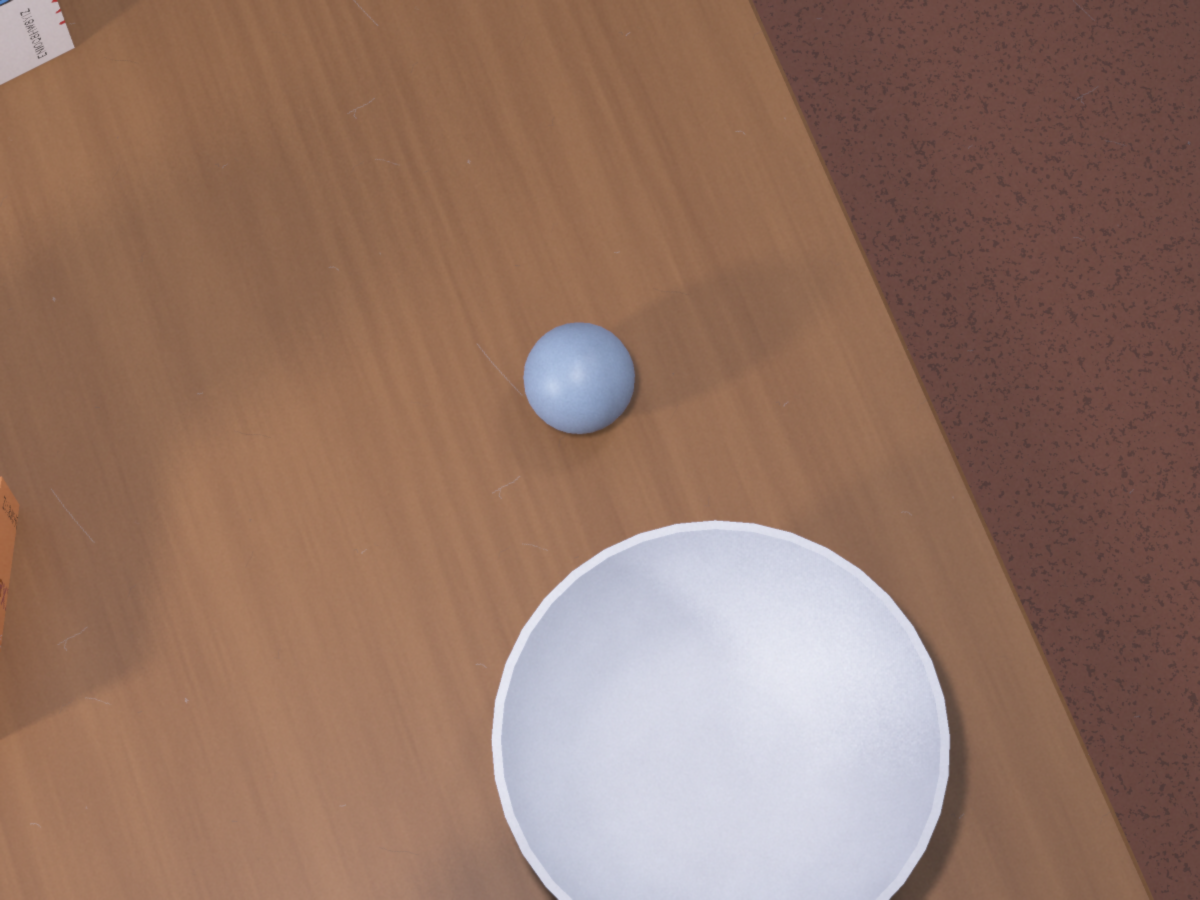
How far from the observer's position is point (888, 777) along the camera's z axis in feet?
2.90

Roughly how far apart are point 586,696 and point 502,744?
0.158 feet

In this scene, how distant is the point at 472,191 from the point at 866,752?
25.9 centimetres

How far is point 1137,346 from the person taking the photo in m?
1.87

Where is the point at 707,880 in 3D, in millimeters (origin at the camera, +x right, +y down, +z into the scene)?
(37, 147, 884)

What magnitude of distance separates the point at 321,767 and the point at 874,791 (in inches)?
7.51

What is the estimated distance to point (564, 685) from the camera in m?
0.89

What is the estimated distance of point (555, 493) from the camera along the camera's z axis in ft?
3.07

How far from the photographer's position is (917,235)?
1.90 meters

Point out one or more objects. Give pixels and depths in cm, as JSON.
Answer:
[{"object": "ball", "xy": [579, 378], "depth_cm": 91.0}]

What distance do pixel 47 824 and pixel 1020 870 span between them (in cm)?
33.5

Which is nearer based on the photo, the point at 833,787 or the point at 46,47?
the point at 833,787

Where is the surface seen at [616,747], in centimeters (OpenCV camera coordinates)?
(0.6, 10.3, 90.0)

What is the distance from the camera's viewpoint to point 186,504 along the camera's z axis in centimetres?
93.3

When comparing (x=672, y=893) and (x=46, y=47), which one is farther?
(x=46, y=47)

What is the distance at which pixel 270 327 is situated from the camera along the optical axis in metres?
0.96

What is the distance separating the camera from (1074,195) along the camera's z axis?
191.5cm

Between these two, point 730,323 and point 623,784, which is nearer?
point 623,784
